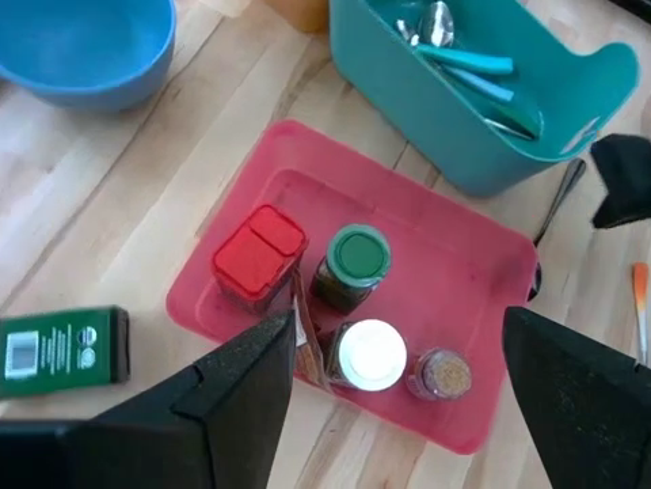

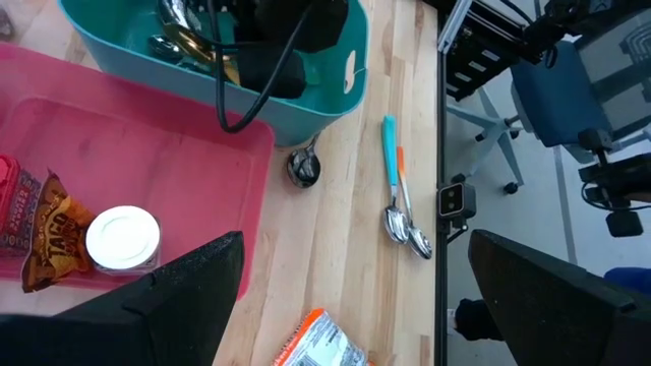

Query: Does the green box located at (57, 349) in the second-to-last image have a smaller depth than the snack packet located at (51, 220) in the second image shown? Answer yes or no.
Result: no
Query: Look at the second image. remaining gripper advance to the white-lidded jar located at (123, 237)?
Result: 10.0 cm
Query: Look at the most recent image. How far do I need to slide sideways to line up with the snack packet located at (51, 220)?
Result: left 19.6 cm
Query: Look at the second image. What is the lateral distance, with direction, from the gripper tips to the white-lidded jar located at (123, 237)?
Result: left 14.9 cm
